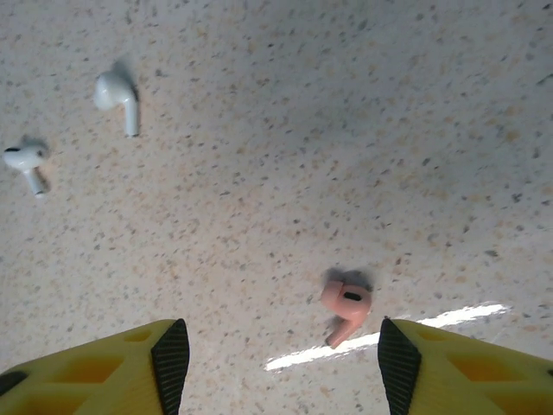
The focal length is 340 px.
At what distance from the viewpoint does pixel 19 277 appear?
0.777 ft

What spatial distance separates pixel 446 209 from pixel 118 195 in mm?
167

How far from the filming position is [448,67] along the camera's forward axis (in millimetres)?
124

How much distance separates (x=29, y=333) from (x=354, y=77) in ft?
0.91

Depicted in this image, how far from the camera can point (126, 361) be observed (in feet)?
0.22

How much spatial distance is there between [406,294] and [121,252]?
15.7cm

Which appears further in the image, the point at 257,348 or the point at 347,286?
the point at 257,348

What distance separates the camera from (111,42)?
0.17 meters

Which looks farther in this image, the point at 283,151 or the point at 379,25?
the point at 283,151

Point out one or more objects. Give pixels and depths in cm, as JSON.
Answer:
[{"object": "worktop", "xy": [363, 129], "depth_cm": 13.8}, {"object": "white earbud", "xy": [117, 93], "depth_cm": 16.6}]

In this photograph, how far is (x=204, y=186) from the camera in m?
0.17

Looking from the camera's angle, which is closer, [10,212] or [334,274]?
[334,274]

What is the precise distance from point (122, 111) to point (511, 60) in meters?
0.18

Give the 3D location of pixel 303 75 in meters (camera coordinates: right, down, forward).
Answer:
(0.011, -0.057, 0.143)

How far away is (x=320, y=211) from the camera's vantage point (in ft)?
0.50

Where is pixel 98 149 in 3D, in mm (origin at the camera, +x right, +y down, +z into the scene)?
(-101, -35, 190)

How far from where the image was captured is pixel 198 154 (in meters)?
0.17

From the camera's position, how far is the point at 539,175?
0.395 ft
